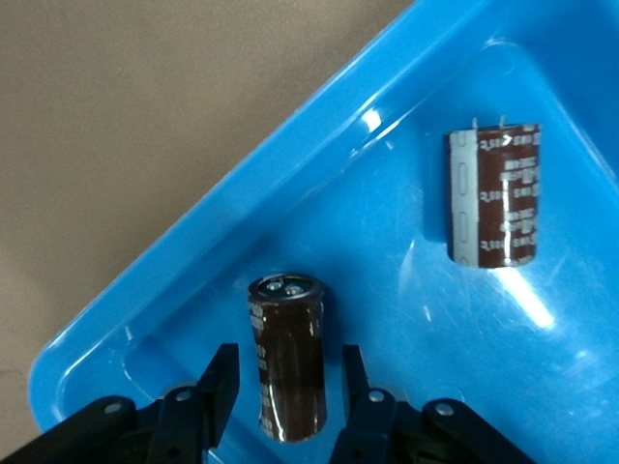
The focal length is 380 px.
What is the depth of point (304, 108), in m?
0.111
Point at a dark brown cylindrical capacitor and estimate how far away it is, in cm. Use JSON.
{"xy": [284, 300], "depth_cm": 13.2}
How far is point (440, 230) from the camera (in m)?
0.148
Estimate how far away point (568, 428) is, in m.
0.169
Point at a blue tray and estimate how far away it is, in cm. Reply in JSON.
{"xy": [338, 202], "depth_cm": 14.7}
